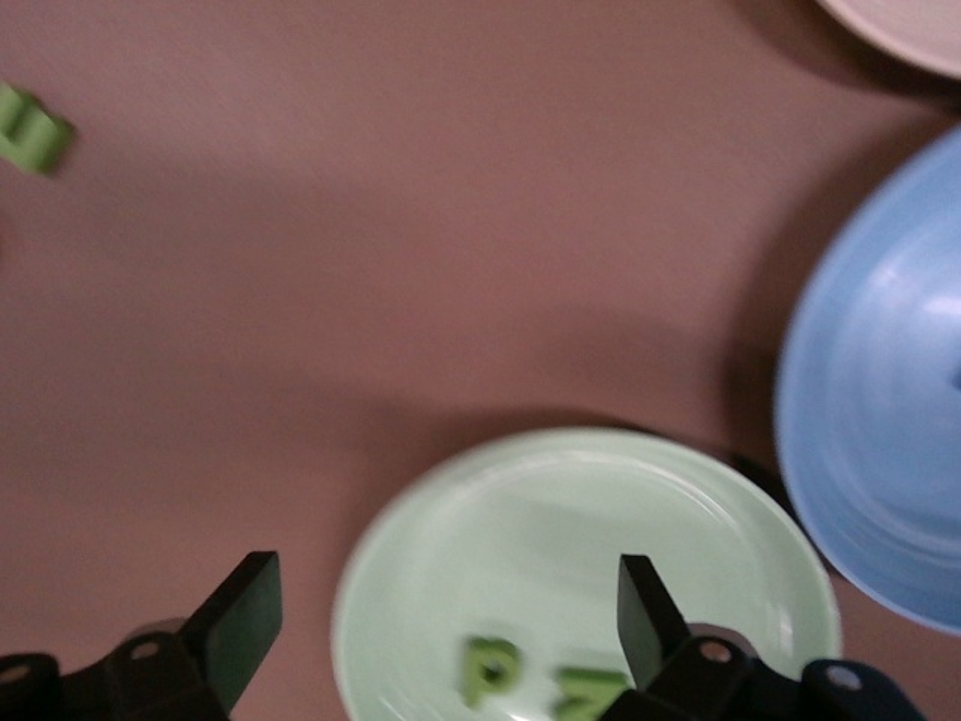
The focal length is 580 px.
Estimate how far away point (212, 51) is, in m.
0.210
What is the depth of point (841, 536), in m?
0.219
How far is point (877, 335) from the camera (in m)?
0.214
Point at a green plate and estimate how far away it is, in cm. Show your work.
Location: (502, 547)
Endpoints: (335, 611), (798, 531)
Span in pixels = sqrt((798 - 335)^2 + (611 - 531)^2) = 470 px
Physical span: about 17.9 cm
Depth = focal length * physical span / span in pixels = 580 * 17.9 / 470 = 22.1 cm
